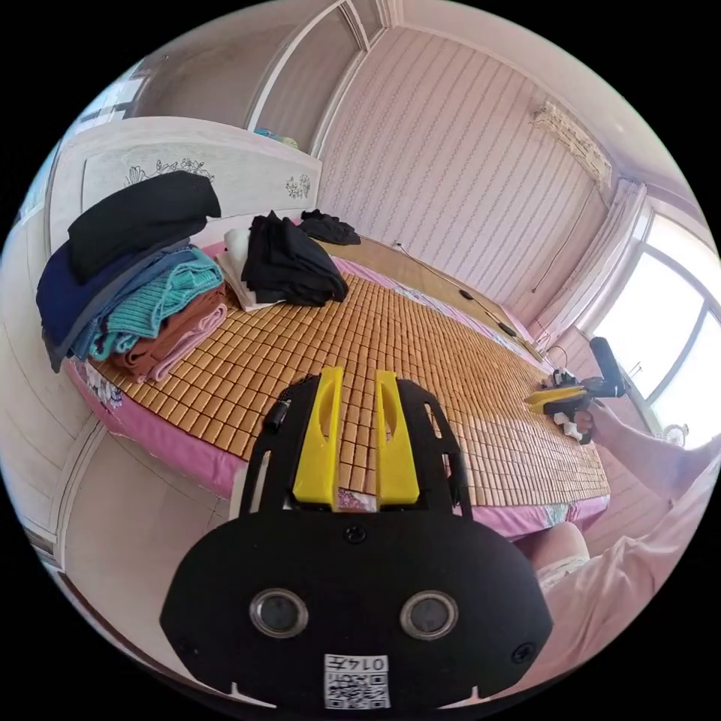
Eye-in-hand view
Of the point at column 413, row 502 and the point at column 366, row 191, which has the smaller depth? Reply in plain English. The point at column 413, row 502 is closer to the camera.
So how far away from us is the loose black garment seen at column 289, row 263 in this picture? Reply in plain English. Around 45.1 cm.
